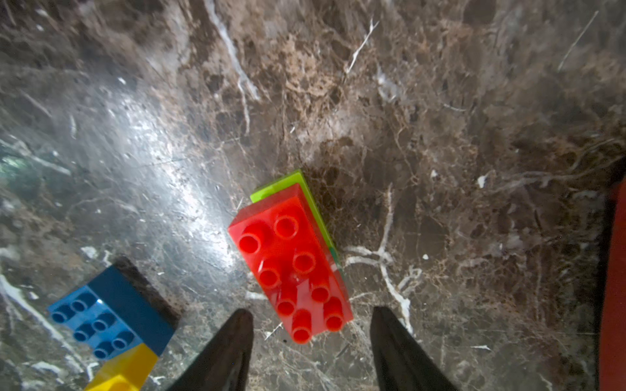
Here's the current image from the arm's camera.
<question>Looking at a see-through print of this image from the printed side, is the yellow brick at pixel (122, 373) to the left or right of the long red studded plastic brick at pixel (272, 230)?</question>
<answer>left</answer>
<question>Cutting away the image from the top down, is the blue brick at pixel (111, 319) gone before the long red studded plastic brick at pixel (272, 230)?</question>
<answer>no</answer>
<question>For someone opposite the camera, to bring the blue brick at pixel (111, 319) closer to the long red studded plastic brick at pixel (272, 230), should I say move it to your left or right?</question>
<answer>left</answer>
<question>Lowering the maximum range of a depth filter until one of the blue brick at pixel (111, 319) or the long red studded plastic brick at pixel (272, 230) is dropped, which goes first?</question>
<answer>the blue brick</answer>
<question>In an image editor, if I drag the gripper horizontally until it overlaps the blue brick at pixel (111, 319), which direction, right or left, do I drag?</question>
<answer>left</answer>
